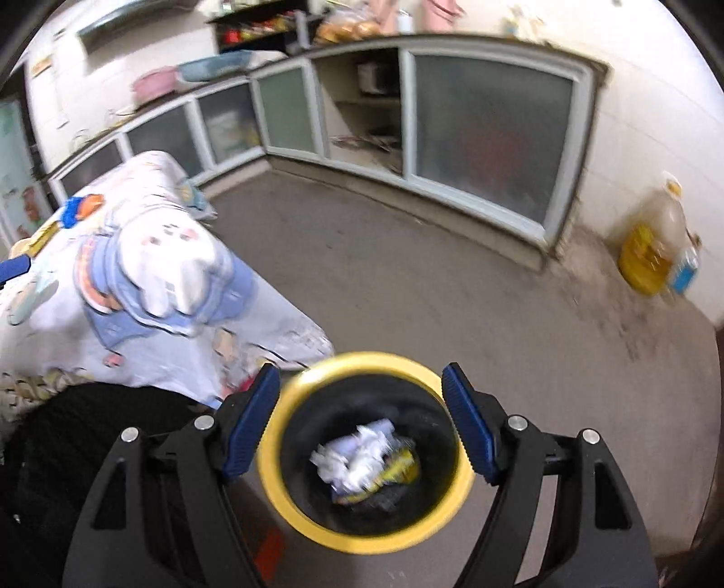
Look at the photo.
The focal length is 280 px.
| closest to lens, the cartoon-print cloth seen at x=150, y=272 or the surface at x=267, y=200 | The cartoon-print cloth seen at x=150, y=272. |
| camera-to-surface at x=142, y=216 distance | 235 mm. |
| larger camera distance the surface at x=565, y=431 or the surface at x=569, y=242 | The surface at x=569, y=242. |
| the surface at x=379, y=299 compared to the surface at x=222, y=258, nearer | The surface at x=222, y=258. |
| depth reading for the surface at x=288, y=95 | 1164 mm. |
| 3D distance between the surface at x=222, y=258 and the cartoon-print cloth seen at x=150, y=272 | 92 mm. |
